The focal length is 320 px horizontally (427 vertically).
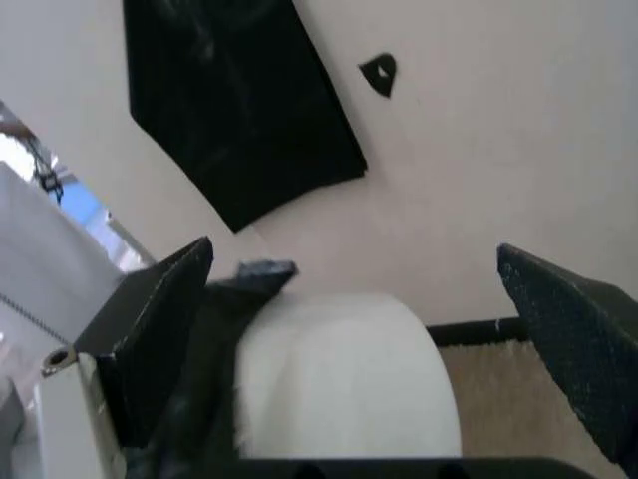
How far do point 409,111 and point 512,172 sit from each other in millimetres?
163

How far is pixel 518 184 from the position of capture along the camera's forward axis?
466 mm

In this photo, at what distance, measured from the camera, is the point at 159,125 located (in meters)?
0.529

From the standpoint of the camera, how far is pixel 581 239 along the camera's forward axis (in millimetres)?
488

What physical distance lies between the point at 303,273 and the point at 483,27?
494mm

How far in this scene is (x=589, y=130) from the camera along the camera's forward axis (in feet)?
1.308

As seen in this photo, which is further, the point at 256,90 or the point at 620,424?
the point at 256,90

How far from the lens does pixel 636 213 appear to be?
0.441m

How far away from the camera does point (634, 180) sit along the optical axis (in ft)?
1.367

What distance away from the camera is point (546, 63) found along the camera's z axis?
0.371 meters

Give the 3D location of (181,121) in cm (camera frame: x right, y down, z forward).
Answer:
(-21.7, -14.6, 52.0)

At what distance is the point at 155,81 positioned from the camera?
48.7 cm

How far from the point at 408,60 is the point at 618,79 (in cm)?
23.2

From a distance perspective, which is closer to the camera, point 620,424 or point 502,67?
point 620,424

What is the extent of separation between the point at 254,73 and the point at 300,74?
0.067 m

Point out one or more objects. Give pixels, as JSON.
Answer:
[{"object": "cream-white bin", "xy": [344, 374]}]

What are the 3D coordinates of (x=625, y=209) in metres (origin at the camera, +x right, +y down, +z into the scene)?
(0.428, -0.034, 0.442)

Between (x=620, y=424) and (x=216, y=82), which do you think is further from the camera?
(x=216, y=82)
